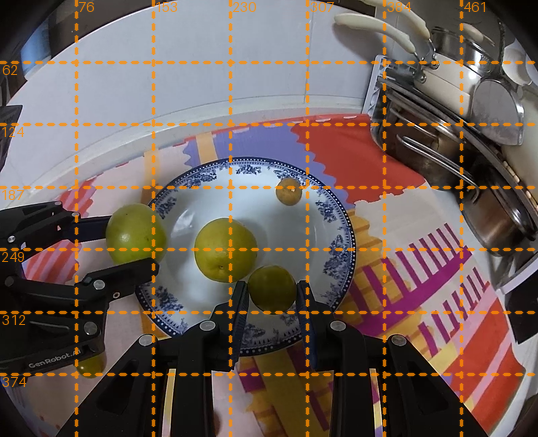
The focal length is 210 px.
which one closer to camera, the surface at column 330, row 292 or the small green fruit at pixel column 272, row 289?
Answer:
The small green fruit at pixel column 272, row 289
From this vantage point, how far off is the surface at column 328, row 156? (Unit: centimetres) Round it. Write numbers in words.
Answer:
Twenty-eight centimetres
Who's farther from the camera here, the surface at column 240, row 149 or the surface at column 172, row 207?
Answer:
The surface at column 240, row 149
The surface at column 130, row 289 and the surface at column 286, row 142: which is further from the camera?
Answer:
The surface at column 286, row 142
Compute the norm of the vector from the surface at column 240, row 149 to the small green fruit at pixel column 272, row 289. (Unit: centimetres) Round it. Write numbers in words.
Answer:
Twenty-three centimetres
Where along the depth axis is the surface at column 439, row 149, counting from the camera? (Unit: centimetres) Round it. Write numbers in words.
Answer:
Twenty-one centimetres
